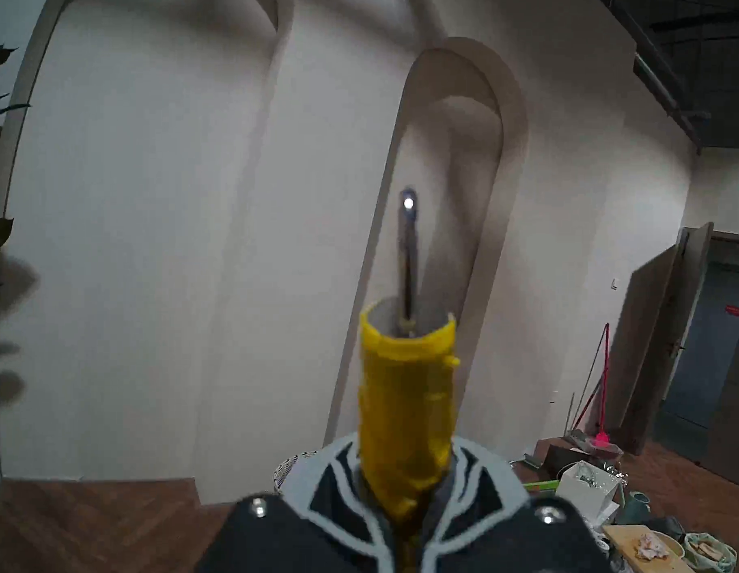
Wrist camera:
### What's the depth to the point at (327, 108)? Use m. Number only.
1.48

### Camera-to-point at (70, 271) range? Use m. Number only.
1.34

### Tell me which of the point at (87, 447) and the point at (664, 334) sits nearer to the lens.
point at (87, 447)

